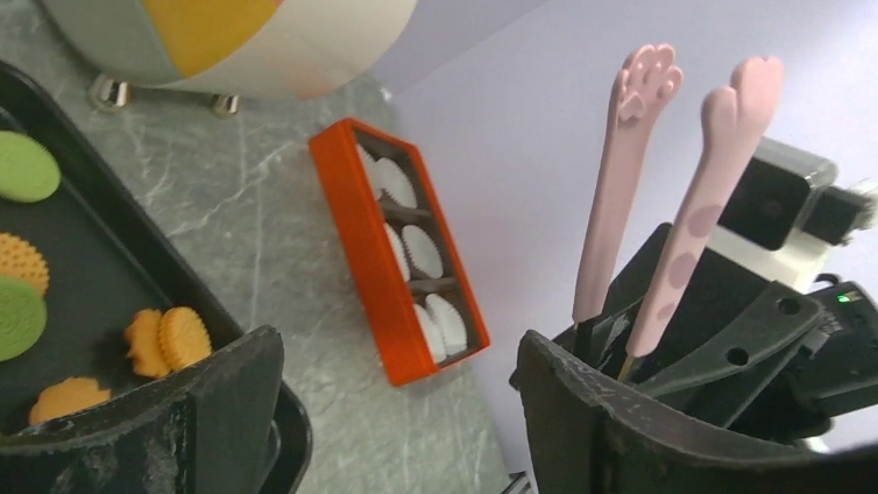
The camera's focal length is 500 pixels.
forward fingertip travel left to the orange box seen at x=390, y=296 - 10 inches.
the orange box left-right relation to gripper - Left.
the baking tray seen at x=120, y=273 side-to-side offset relative to the gripper - Left by 8 inches.
